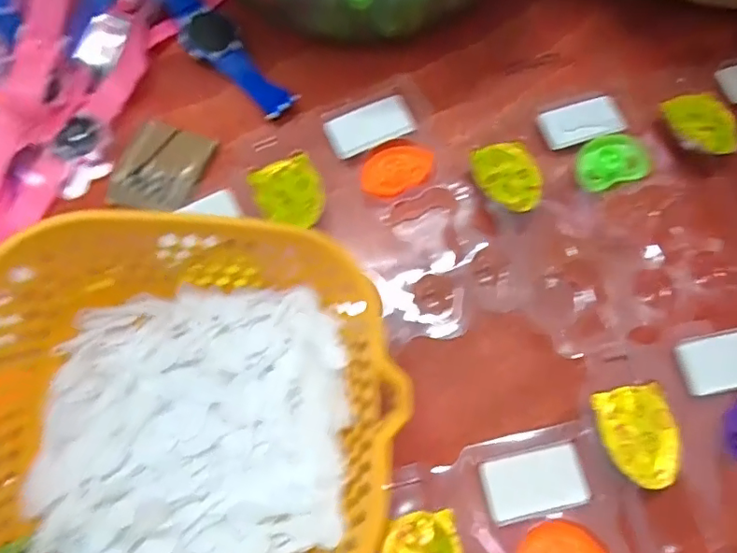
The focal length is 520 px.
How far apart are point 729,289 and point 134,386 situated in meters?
0.327

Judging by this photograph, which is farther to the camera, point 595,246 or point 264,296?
point 595,246

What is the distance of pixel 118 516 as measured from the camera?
219mm

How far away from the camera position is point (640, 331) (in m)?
0.299

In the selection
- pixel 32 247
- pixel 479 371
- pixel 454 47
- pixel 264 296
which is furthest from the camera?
pixel 454 47

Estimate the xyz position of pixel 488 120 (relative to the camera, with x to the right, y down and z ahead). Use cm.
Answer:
(8.4, -10.8, 35.8)

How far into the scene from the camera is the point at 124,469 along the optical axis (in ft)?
0.751

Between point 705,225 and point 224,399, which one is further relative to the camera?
point 705,225

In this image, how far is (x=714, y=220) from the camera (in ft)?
1.038

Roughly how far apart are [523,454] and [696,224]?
0.181m

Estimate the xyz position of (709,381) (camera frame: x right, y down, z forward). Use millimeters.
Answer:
(192, 59, 282)

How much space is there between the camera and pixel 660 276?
30.7cm

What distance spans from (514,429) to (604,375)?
0.062m

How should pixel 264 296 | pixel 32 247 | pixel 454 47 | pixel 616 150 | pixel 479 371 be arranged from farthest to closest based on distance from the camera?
1. pixel 454 47
2. pixel 616 150
3. pixel 479 371
4. pixel 264 296
5. pixel 32 247

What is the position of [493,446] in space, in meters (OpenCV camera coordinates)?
(0.069, 0.093, 0.285)

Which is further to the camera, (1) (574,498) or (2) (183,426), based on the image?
(1) (574,498)

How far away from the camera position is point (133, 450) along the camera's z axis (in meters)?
0.233

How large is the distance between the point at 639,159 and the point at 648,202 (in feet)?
0.097

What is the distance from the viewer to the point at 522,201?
319 mm

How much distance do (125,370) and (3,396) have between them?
0.045 metres

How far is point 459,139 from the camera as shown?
0.351 metres

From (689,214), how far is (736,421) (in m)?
0.127

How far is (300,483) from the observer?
23.1 cm
